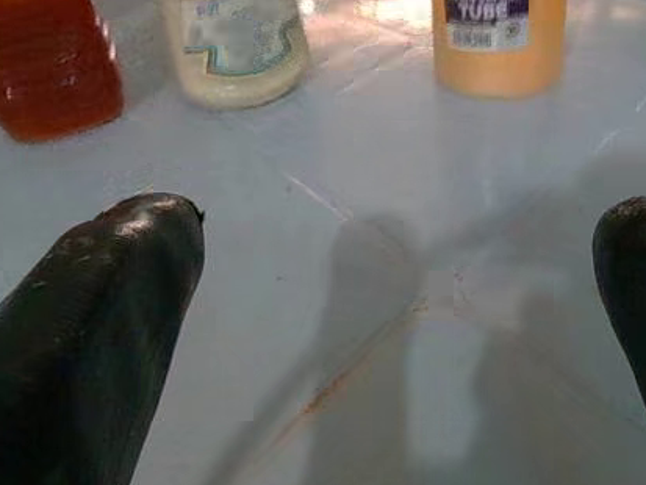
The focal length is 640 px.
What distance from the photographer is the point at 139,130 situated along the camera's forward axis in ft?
0.885

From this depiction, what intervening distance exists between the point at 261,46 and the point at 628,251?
0.197 metres

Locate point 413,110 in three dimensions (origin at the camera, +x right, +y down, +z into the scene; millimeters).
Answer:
(36, -53, 250)

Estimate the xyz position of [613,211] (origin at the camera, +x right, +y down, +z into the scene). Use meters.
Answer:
(0.045, -0.005, 0.097)

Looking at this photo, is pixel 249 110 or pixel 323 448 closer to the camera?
pixel 323 448

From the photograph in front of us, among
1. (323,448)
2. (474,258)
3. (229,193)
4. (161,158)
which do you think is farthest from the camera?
(161,158)

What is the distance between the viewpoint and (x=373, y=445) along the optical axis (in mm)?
137

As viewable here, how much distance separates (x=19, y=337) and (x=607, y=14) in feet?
1.038

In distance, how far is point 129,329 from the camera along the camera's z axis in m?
0.077

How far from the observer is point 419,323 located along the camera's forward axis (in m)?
0.161

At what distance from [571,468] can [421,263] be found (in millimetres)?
69

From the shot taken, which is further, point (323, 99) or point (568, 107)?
point (323, 99)

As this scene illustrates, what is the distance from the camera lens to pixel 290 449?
0.139 metres

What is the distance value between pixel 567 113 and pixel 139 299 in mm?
197

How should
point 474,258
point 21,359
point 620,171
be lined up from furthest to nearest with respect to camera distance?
point 620,171 > point 474,258 > point 21,359

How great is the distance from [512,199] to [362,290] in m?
0.059

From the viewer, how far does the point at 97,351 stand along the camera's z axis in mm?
70

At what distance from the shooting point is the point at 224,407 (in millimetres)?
150

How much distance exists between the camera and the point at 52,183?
0.806ft

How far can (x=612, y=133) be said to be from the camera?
216 millimetres

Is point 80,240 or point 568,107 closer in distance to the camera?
point 80,240

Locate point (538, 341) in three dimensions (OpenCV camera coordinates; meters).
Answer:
(0.051, 0.023, 0.150)

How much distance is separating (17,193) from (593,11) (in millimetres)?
277
